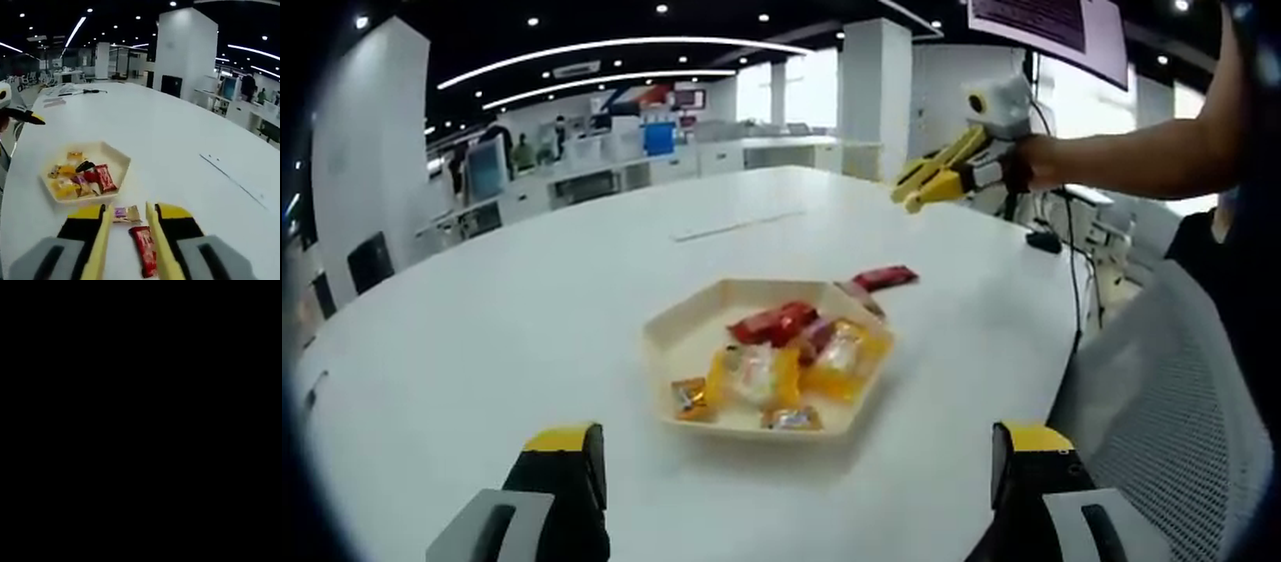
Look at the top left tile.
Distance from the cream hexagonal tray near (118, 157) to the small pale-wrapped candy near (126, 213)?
It's about 0.166 metres.
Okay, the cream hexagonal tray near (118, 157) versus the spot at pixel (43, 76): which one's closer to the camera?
The closer one is the cream hexagonal tray near (118, 157).
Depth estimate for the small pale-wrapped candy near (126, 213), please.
That's 0.230 metres.
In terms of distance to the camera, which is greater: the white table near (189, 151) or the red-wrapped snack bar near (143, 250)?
The white table, it's more distant.
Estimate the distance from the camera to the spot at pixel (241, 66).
Looks like 4.466 metres.
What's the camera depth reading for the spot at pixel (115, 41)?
That's 5.384 metres.
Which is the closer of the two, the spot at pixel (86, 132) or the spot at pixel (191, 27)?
The spot at pixel (86, 132) is closer to the camera.
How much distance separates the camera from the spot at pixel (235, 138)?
About 0.631 metres.
